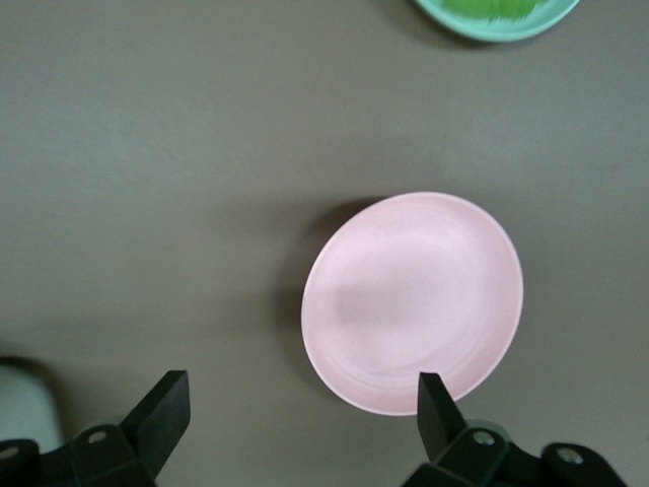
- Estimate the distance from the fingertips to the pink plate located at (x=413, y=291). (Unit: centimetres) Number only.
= 21.4
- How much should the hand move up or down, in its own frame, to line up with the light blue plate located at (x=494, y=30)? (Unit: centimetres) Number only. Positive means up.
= 22.5
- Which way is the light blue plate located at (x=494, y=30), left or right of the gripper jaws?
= right
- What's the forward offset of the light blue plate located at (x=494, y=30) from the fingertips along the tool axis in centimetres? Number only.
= 17.5
